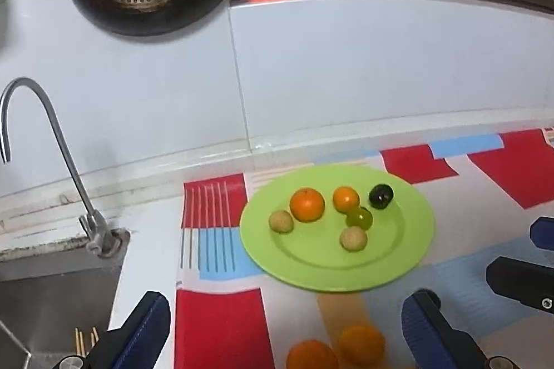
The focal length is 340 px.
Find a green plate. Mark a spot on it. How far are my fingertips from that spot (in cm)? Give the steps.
Where the fingertips would meet: at (285, 293), depth ≈ 13.1 cm
Green plate: at (306, 258), depth ≈ 34.7 cm
Ahead = object depth - fingertip depth = 34.7 - 13.1 = 21.6 cm
Right of the fingertips ≈ 2.2 cm
Down from the fingertips ≈ 2.0 cm
Total distance = √(ahead² + right² + down²) = √(21.6² + 2.2² + 2.0²) = 21.8 cm
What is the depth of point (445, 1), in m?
0.389
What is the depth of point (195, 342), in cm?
26.8
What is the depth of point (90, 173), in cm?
44.9
